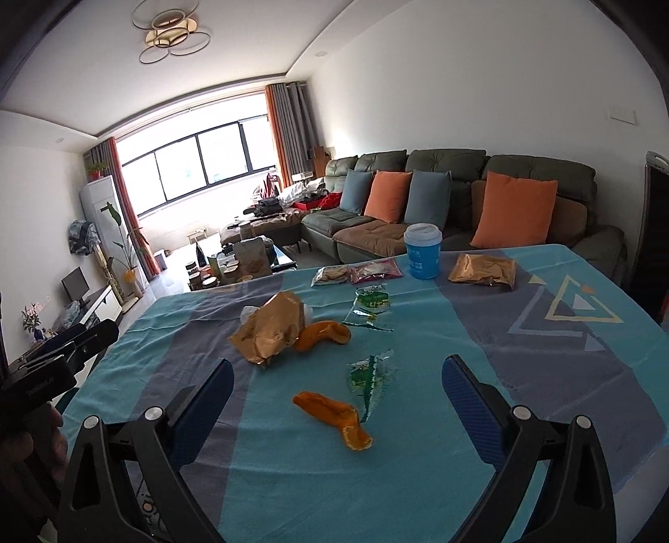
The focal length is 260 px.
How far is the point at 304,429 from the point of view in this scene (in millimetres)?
202

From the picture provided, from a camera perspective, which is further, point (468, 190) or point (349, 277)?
point (468, 190)

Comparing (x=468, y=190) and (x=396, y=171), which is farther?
(x=396, y=171)

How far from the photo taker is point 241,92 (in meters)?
2.901

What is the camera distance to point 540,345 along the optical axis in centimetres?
21.5

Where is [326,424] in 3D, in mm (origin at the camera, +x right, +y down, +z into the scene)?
(-9, 119, 203)

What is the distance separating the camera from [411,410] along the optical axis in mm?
199

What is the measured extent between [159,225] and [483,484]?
558.8 cm

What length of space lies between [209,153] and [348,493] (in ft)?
18.437

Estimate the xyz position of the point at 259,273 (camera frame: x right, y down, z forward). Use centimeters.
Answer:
(-38.2, -7.9, 123.2)

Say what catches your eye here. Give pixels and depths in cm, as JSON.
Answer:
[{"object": "white lid", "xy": [423, 234], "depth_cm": 35.9}, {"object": "crumpled gold wrapper", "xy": [269, 326], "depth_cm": 30.0}, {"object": "flat gold packet", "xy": [480, 269], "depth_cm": 35.1}]

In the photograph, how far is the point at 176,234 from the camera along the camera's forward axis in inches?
170.58

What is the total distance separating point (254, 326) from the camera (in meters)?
0.311

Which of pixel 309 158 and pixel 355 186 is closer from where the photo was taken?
pixel 355 186

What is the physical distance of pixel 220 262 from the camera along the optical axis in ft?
4.362

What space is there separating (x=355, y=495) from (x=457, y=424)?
3.94 inches

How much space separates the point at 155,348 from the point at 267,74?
3961 mm

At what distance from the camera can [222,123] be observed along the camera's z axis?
13.008 feet
